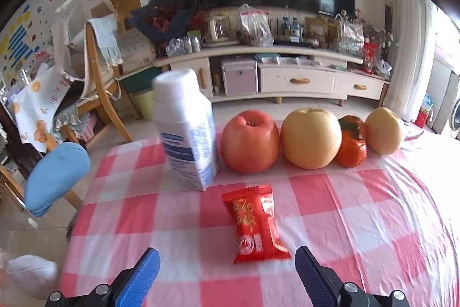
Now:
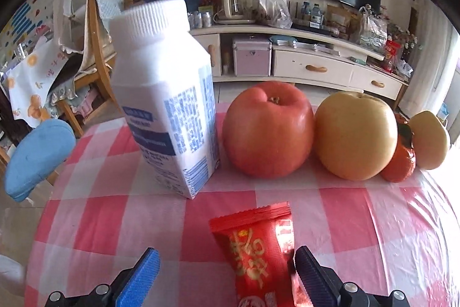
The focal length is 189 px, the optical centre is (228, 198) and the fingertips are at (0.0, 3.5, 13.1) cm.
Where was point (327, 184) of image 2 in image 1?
[295, 173]
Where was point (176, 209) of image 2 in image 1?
[194, 198]
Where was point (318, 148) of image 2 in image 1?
[284, 150]
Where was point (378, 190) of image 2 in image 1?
[336, 174]
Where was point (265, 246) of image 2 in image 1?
[254, 207]
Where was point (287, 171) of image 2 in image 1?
[263, 168]
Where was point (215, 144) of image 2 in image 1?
[216, 154]
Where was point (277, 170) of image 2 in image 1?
[257, 168]
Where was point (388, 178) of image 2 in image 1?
[345, 165]
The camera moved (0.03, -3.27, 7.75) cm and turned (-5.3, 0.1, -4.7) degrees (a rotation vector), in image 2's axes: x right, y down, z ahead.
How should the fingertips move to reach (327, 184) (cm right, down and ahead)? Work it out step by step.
Same point in image 1: (295, 173)
Lens distortion: too large to triangulate
Estimated depth ≈ 15.0 cm
Right of the camera ≈ 8.7 cm
Down from the camera ≈ -1.2 cm
Offset = (right, down, depth) − fingertips = (8.7, -1.2, 15.0) − (0.0, 3.5, 13.1) = (8.7, -4.7, 1.9) cm
Between the fingers? no
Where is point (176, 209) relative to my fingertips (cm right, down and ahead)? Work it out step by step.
Same point in image 1: (194, 198)
Lens distortion: small
With the camera's turn undone = (194, 198) rotated by (5.3, -0.1, 4.7) degrees = (194, 178)
Parallax in y = 178 − 209 = -31 px
Pixels from centre = 178 − 198 = -20 px
Depth = (focal length × move down − pixels from centre × move ahead) ÷ parallax = (189 × (-3.27) − (-20) × 7.75) ÷ (-31) = (-618.03 − (-155)) ÷ (-31) = -463.03 ÷ (-31) = 14.9 cm
Right of the camera = (x − centre x) × depth ÷ focal length = (176 − 228) × 14.9 ÷ 189 = -4.1 cm
Down from the camera = (y − centre y) × depth ÷ focal length = (209 − 198) × 14.9 ÷ 189 = 0.9 cm
Offset = (right, down, depth) − fingertips = (-4.1, 0.9, 14.9) − (0.0, 3.5, 13.1) = (-4.1, -2.6, 1.8) cm
Between the fingers? no
